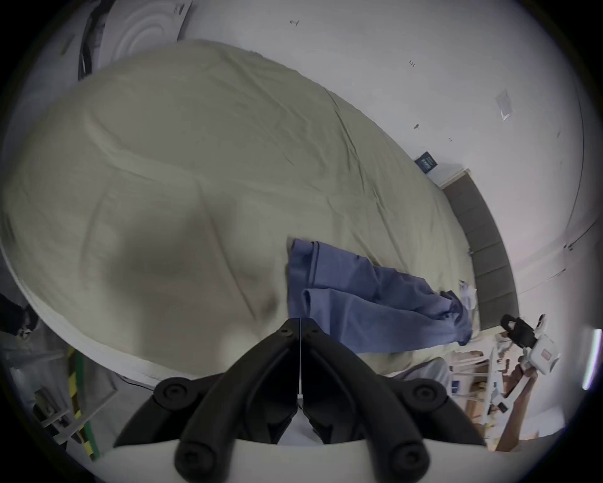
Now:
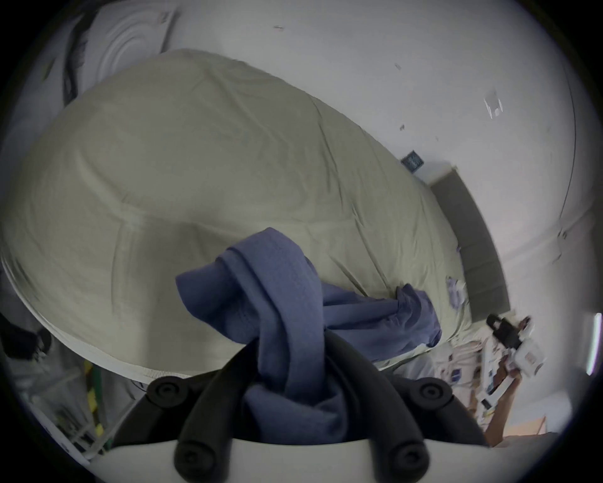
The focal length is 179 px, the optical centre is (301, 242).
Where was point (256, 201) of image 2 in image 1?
[272, 164]
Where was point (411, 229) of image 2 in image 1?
[428, 224]
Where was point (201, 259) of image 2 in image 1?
[200, 215]
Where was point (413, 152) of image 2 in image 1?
[426, 153]
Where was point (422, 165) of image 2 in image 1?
[435, 167]
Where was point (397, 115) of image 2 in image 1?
[412, 113]
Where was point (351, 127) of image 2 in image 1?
[366, 120]
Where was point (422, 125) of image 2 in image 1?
[436, 126]
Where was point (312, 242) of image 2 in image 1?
[333, 215]
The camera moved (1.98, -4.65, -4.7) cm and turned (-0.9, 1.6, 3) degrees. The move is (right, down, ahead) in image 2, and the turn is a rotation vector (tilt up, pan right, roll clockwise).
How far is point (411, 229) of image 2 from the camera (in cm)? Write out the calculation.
In image 1: (428, 224)
Lens distortion: too large to triangulate
Depth by eye ≈ 59.5 cm
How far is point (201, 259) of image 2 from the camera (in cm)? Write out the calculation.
In image 1: (200, 215)
Lens distortion: too large to triangulate
Depth by eye ≈ 20.4 cm
